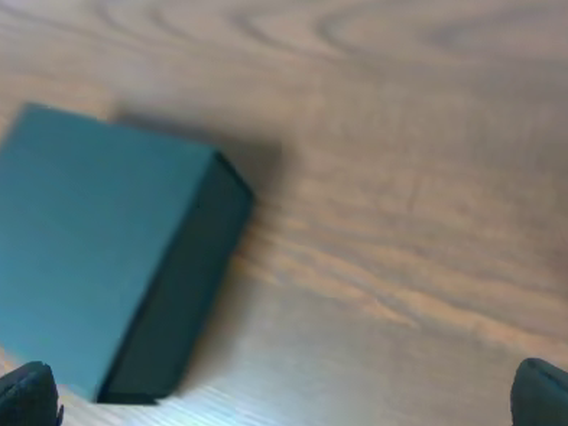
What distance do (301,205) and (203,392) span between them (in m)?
0.165

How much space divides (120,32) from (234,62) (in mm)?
160

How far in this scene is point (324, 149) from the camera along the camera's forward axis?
399 millimetres

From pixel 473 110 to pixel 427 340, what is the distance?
0.184 m

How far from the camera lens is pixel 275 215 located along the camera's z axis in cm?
39.0

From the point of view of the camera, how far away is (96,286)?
30.8 centimetres

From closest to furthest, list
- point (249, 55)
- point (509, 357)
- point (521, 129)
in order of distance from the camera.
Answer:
point (509, 357) < point (521, 129) < point (249, 55)

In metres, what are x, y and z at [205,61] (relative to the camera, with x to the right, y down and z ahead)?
(-0.078, -0.152, 0.474)

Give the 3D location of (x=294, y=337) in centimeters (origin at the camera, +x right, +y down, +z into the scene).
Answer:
(0.8, 9.3, 34.9)

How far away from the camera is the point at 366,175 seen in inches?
14.96

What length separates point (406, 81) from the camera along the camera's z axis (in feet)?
1.313

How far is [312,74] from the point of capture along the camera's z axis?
1.412 ft

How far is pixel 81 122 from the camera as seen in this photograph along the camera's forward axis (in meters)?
0.372

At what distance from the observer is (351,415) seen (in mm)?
318

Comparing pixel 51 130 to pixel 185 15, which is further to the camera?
pixel 185 15

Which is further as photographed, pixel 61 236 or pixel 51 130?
pixel 51 130

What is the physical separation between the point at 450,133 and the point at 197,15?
29.7 cm

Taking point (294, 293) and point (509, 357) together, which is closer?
point (509, 357)

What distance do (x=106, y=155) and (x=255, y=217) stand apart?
127 millimetres

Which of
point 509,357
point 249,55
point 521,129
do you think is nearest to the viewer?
point 509,357

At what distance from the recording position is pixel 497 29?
39.4 cm

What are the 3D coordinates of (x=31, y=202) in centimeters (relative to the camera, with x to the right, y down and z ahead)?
(-19.2, -0.8, 35.3)

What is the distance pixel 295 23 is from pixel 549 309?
0.333 metres
